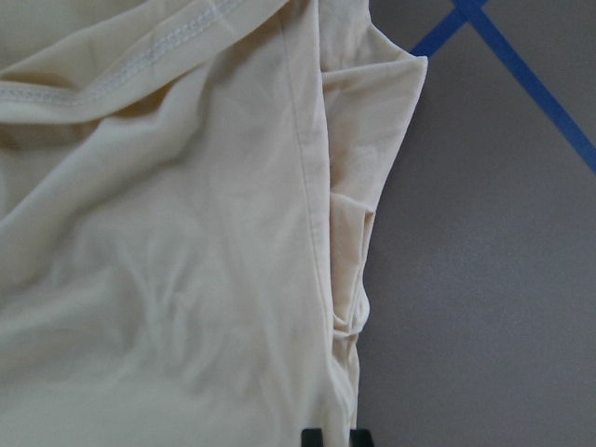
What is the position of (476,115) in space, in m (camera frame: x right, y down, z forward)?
(0.101, -0.060, 0.245)

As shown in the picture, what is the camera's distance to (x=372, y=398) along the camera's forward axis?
0.247 metres

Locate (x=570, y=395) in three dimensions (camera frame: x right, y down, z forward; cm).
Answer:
(16.5, 10.5, 26.1)

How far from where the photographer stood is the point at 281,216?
0.683 ft

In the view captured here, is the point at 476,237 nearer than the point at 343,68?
No

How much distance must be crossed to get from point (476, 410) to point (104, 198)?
0.239 m

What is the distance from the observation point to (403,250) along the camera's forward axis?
0.245 m

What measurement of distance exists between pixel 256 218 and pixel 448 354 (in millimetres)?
140

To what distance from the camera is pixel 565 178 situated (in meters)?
0.252

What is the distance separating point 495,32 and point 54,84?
0.238 m

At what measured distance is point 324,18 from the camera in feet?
0.723

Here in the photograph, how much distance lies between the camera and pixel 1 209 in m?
0.213

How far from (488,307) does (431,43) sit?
0.155 meters

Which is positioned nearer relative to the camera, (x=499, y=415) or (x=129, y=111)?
(x=129, y=111)

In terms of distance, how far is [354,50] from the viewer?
0.743 ft

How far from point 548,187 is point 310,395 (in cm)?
18.2

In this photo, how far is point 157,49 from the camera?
0.678 feet

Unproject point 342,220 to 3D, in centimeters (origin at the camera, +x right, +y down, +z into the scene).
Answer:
(2.1, -0.1, 21.4)

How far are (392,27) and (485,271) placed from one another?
0.148 meters

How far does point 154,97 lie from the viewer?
21.3 cm

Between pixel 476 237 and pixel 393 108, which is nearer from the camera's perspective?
pixel 393 108
